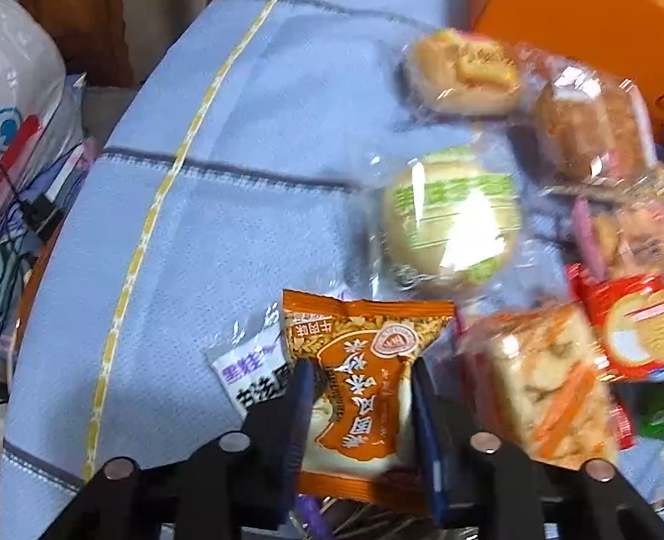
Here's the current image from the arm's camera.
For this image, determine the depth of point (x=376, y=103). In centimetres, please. Approximately 20.9 cm
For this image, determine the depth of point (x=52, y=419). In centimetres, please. Approximately 13.3 cm
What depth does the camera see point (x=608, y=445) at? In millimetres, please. Approximately 109 mm
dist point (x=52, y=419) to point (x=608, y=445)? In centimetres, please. Approximately 23.7 cm
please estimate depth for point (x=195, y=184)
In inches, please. Approximately 7.1 in
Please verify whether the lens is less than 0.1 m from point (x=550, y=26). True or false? False
